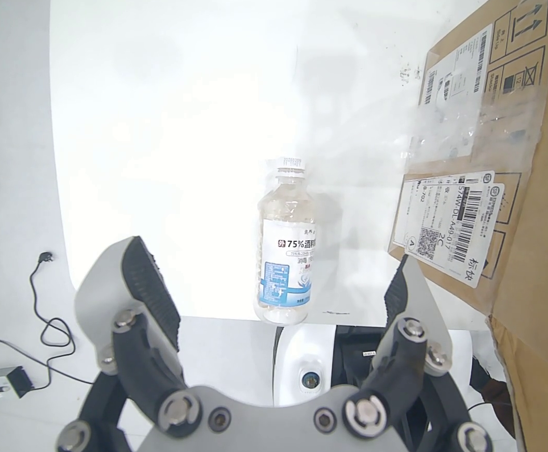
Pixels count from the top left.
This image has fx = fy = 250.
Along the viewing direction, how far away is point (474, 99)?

19.2 cm

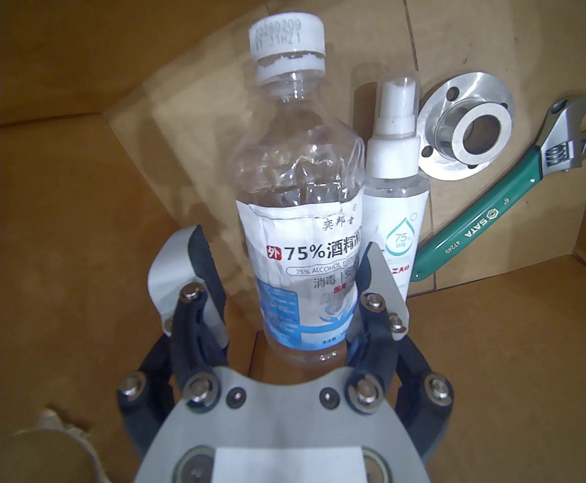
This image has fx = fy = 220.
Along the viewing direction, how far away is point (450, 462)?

10.1 cm

